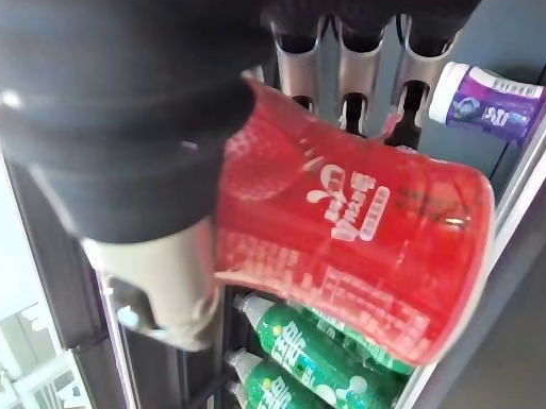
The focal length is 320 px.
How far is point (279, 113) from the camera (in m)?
0.095
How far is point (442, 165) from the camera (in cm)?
9.5
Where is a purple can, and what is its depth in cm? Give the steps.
Location: (473, 98)
Endpoints: (481, 129), (497, 76)
Size in the image = sqrt((497 - 481)**2 + (129 - 76)**2) = 55 px
Physical size ~ 6.2 cm
Depth = focal length * physical size / size in the image = 320 * 6.2 / 55 = 36.1 cm
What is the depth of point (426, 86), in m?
0.136
